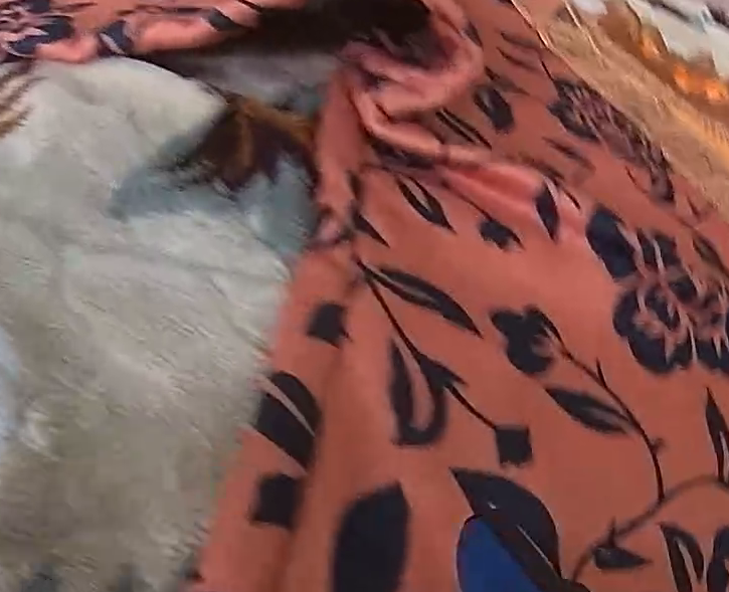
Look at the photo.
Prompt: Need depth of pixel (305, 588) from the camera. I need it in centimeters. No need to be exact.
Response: 11 cm.

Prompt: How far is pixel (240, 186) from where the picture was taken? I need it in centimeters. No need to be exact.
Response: 19 cm.

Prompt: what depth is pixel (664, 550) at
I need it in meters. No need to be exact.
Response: 0.14 m.

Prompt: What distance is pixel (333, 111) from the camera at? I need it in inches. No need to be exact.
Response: 8 in.

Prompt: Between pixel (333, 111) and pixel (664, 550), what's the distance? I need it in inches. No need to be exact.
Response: 7 in.

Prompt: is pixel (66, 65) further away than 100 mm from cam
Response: Yes.

